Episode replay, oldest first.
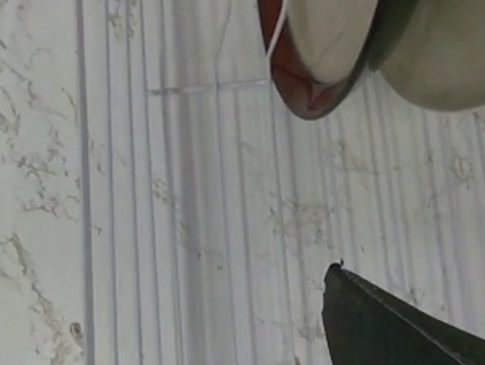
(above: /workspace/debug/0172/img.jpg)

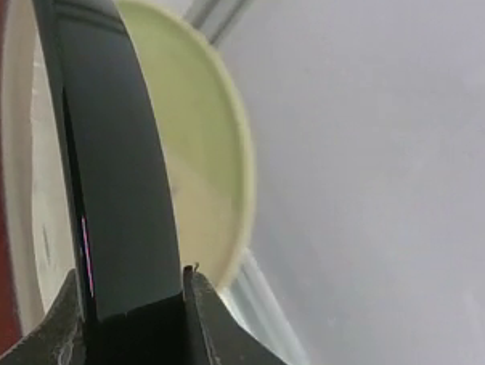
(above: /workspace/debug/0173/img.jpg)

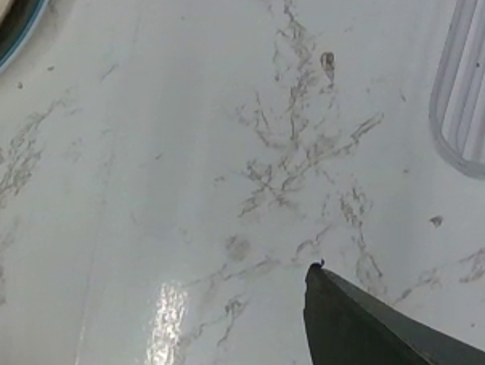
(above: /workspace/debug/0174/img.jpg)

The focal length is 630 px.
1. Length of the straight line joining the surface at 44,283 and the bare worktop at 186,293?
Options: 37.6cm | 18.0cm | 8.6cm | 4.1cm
8.6cm
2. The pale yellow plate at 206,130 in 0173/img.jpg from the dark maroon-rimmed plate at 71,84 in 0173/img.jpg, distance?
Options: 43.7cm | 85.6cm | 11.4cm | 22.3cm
22.3cm
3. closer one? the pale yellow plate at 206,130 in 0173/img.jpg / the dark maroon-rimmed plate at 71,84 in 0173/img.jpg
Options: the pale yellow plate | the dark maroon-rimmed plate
the dark maroon-rimmed plate
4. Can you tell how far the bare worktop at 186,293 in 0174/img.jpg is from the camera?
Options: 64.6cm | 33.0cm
33.0cm
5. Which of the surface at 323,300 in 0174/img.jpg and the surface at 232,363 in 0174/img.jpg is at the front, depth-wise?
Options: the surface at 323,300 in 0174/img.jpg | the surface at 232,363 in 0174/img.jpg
the surface at 323,300 in 0174/img.jpg
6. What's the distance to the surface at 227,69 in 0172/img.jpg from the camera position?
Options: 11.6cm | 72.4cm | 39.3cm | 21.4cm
39.3cm
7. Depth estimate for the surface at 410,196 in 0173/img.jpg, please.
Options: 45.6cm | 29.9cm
45.6cm
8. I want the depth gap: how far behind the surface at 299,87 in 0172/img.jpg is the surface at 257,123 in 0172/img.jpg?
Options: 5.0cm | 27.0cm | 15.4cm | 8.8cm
5.0cm
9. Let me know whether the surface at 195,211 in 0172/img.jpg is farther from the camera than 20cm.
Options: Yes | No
Yes
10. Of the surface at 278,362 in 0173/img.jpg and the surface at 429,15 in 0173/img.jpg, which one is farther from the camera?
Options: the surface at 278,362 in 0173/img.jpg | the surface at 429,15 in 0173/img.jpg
the surface at 429,15 in 0173/img.jpg
